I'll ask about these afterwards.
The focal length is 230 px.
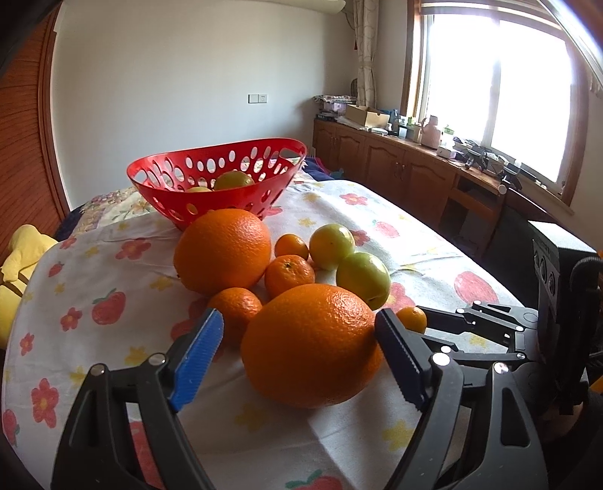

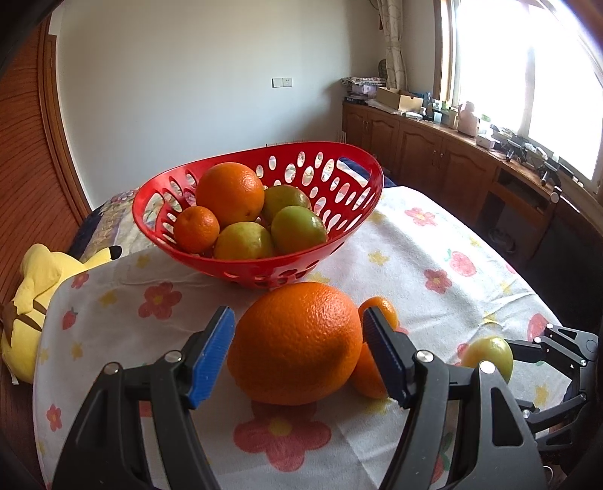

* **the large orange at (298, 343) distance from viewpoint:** 0.11 m
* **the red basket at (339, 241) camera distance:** 0.15 m
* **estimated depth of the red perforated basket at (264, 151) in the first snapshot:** 0.36 m
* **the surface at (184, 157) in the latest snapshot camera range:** 1.66 m
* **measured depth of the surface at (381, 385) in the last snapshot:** 0.12 m
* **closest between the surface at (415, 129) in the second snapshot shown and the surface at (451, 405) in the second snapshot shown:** the surface at (451, 405) in the second snapshot shown
